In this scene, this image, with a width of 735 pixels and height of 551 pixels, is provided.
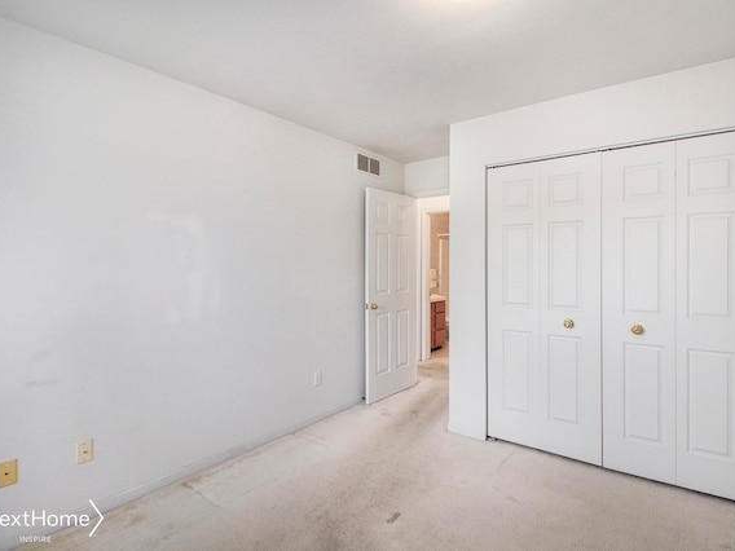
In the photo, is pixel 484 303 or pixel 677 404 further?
pixel 484 303

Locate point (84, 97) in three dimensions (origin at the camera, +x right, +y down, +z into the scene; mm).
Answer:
(-1491, -940, 2065)

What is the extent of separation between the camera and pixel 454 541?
6.08 ft

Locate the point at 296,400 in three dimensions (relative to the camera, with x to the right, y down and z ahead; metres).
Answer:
(-0.58, 1.03, 3.17)

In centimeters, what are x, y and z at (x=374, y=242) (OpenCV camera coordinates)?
(7, -32, 371)

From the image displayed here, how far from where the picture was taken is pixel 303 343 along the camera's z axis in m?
3.23

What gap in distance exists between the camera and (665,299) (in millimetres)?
2289

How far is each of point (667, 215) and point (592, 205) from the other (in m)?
0.42

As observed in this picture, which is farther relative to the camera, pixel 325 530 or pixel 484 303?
pixel 484 303

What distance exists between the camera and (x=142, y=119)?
2278mm

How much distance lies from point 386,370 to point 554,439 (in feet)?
5.46

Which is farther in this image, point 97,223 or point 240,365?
point 240,365

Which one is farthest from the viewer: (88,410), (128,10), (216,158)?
(216,158)

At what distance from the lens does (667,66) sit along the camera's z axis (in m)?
2.17

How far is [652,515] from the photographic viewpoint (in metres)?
2.02

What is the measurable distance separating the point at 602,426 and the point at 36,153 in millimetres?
3594

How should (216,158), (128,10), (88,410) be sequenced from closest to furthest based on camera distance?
(128,10)
(88,410)
(216,158)

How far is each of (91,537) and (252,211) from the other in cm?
206

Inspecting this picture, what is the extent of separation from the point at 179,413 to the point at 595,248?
9.53 ft

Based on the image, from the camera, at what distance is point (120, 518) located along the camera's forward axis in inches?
81.8

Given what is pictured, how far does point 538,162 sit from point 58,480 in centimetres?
344

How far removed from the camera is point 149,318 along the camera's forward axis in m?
2.31

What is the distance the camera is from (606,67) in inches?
86.2
